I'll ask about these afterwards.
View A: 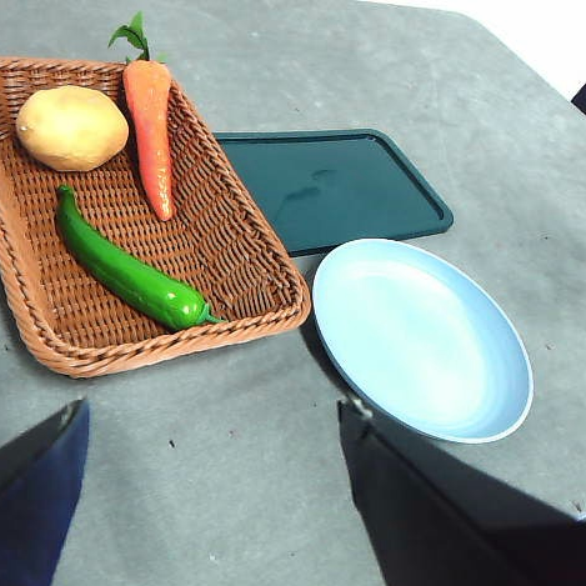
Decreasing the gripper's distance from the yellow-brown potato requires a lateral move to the left.
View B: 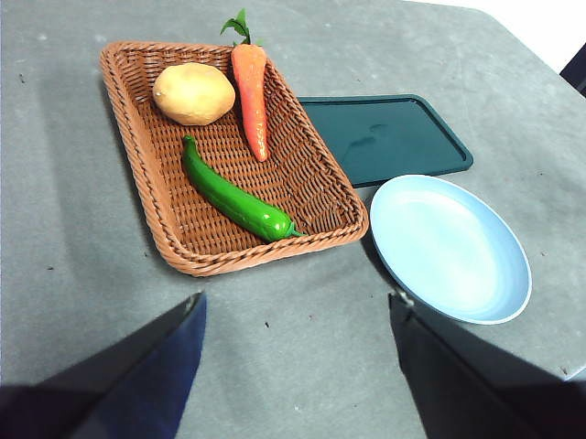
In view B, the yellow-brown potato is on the left.
